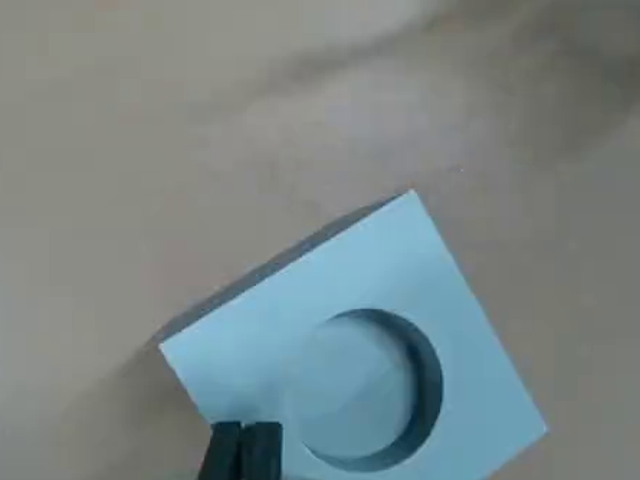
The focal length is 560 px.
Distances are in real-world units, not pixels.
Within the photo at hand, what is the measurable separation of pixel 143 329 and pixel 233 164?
0.079 meters

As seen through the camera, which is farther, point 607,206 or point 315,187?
point 607,206

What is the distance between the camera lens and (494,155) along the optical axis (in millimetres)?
264

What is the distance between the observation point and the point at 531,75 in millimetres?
270

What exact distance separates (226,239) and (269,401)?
9.3 centimetres

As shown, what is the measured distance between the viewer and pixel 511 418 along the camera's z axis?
0.172 metres

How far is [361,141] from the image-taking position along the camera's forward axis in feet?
0.818

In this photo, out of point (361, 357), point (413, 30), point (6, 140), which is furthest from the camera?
point (413, 30)

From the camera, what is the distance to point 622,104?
0.280 m

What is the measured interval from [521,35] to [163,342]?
0.718 feet

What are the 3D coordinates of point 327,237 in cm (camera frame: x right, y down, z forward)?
(0.2, 0.0, 17.3)

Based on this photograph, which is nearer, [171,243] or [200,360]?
[200,360]

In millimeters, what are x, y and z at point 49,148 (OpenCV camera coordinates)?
(-109, -37, 219)

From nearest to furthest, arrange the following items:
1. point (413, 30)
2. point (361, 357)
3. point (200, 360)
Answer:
1. point (200, 360)
2. point (361, 357)
3. point (413, 30)

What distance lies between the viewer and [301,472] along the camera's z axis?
15.8 centimetres

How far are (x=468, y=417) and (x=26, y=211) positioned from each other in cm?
18.1

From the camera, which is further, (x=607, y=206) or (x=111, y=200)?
(x=607, y=206)

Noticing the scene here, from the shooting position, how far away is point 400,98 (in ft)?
0.835

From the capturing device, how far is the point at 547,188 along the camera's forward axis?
0.882ft

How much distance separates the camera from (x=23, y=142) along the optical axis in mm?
217

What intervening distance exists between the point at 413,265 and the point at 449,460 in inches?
2.36

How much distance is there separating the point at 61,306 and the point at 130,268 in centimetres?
3.1

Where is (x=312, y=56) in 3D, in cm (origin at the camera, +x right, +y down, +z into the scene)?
(-0.4, -7.9, 24.6)
